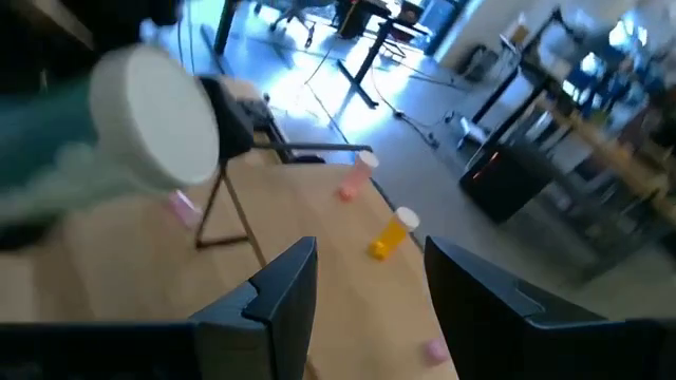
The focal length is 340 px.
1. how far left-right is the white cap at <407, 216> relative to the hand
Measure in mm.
right: 51
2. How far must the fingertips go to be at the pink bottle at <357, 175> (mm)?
291
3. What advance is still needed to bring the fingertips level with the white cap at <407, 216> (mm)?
218
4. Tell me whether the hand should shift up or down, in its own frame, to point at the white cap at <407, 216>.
down
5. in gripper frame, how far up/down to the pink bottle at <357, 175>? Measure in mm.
down: 68
